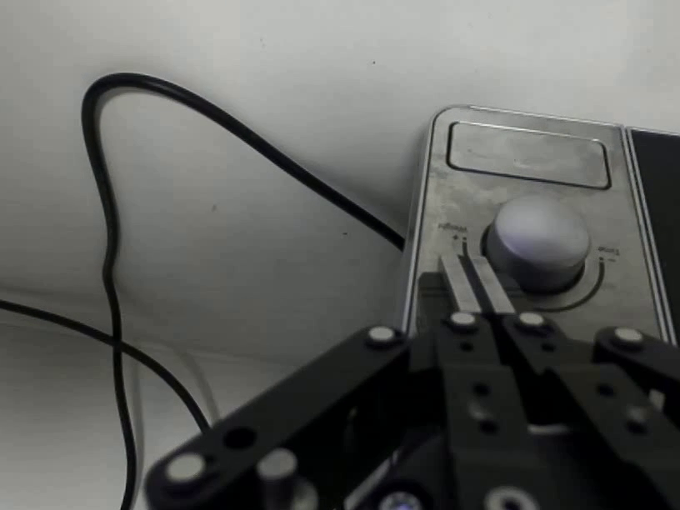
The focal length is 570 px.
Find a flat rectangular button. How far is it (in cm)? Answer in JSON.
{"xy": [527, 154], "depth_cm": 21.8}
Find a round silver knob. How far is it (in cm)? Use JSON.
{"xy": [541, 238], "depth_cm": 17.7}
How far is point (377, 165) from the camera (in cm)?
29.2
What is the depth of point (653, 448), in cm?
8.2
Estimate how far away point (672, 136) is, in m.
0.230
